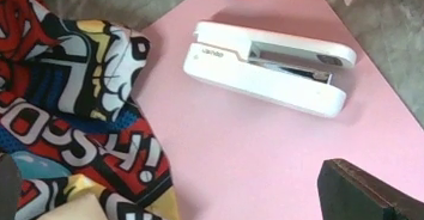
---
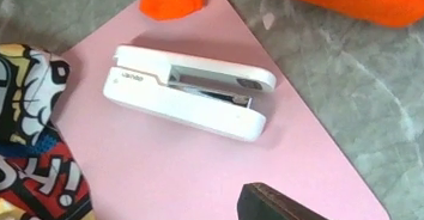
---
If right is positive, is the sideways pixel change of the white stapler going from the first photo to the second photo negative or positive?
Negative
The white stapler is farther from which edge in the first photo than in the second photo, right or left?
Left
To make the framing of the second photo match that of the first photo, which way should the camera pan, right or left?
Left
